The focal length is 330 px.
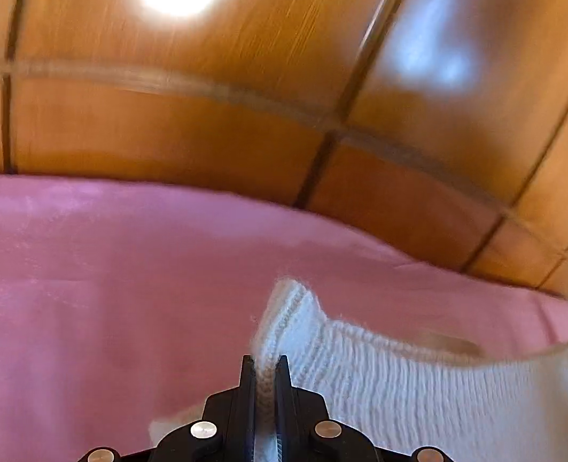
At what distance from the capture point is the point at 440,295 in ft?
1.33

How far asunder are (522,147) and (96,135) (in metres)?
0.60

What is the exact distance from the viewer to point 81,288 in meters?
0.21

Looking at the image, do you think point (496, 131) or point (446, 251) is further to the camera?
point (446, 251)

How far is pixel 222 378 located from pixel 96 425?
0.09m

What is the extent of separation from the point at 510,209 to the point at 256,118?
1.567 feet

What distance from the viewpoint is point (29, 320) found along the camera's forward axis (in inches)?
6.65

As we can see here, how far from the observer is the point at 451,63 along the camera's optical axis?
1.082 ft

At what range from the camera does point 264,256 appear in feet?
1.06

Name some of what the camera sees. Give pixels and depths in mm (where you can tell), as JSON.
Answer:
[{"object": "glossy wooden wardrobe", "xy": [211, 105], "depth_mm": 326}, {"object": "white knitted garment", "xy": [425, 399]}, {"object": "pink blanket", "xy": [24, 313], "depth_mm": 171}]

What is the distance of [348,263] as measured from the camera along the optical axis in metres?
0.38

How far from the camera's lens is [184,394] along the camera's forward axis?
179mm

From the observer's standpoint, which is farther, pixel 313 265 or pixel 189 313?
pixel 313 265

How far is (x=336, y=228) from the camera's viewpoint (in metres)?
0.42

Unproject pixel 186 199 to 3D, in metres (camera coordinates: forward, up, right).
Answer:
(0.335, 0.035, -0.101)

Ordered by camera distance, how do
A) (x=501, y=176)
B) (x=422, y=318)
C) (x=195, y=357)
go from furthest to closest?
(x=501, y=176) > (x=422, y=318) > (x=195, y=357)

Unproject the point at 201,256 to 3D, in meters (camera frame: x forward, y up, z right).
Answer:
(0.285, -0.022, -0.073)

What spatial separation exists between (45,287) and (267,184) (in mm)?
271
